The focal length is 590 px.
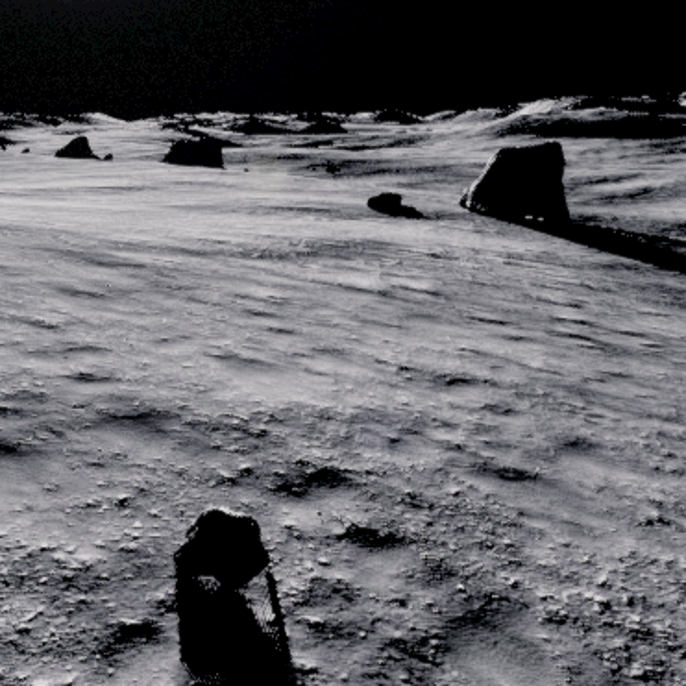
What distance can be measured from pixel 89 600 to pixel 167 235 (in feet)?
58.0

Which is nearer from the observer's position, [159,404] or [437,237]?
[159,404]

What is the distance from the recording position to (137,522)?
5.25 m

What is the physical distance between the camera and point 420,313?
1411cm

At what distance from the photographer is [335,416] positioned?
313 inches

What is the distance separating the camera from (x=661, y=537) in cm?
683

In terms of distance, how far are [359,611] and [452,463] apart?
285 cm

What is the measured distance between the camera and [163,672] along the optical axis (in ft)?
13.1

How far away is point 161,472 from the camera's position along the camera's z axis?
19.8 ft

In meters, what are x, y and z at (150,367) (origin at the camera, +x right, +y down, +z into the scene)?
(-2.73, 0.31, 8.29)

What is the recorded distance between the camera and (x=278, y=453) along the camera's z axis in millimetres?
6826

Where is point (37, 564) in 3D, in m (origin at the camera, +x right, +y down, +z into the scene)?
(-2.31, 1.65, 4.52)

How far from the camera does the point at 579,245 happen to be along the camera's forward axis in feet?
120

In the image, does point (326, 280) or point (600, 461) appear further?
point (326, 280)

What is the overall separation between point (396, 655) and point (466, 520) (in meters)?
2.03

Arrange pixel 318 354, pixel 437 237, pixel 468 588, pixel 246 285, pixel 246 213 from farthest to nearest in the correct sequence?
pixel 246 213 → pixel 437 237 → pixel 246 285 → pixel 318 354 → pixel 468 588

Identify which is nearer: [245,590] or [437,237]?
[245,590]

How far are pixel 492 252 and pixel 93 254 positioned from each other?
19.1m

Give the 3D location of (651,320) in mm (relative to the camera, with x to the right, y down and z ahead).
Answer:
(9082, -749, 17960)

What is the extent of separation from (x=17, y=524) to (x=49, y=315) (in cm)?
536

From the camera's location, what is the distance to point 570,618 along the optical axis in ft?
17.6

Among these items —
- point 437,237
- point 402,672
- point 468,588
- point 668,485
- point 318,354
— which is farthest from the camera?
point 437,237

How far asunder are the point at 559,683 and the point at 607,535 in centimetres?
232
